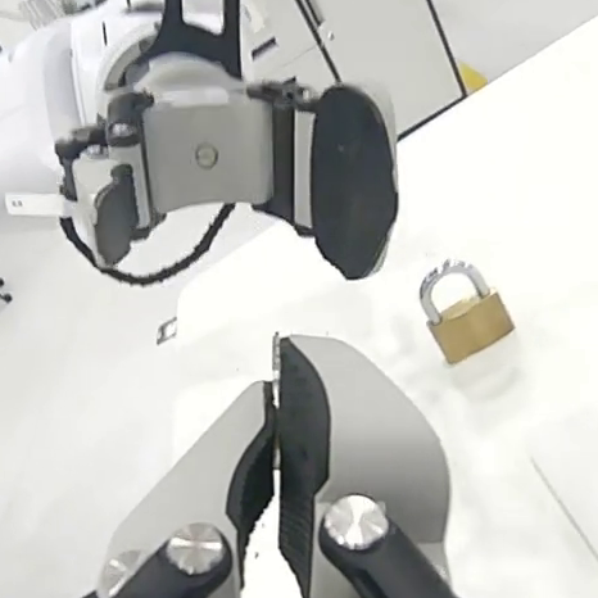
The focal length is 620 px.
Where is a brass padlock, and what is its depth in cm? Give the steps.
Pixel: (478, 318)
Edge pixels: (428, 324), (492, 291)
Size in the image = sqrt((492 - 428)^2 + (324 - 291)^2) = 72 px
True size ≈ 4.0 cm
Depth = focal length * true size / size in the image = 620 * 4.0 / 72 = 34.4 cm
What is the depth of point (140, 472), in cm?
200.4
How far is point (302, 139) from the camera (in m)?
0.220
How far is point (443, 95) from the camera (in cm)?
186.0
